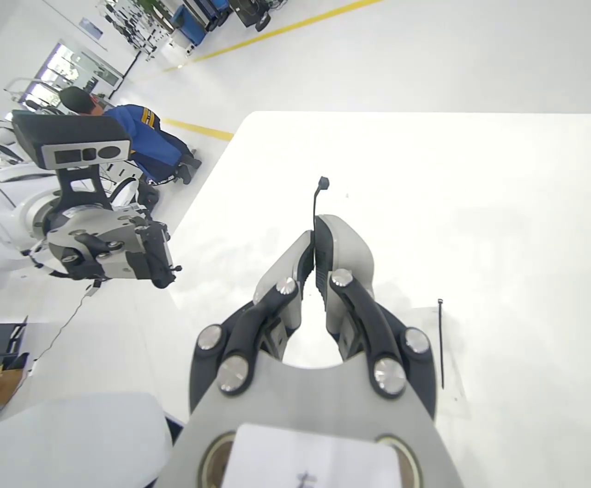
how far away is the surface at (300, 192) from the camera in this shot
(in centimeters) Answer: 44.0cm.
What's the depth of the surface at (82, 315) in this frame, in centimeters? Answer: About 252.2cm from the camera.
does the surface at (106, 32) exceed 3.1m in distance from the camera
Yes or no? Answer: yes
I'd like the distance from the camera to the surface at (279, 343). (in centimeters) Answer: About 8.0cm from the camera.
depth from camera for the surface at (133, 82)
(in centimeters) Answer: About 477.1cm.
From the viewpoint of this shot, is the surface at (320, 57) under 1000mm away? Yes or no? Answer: no
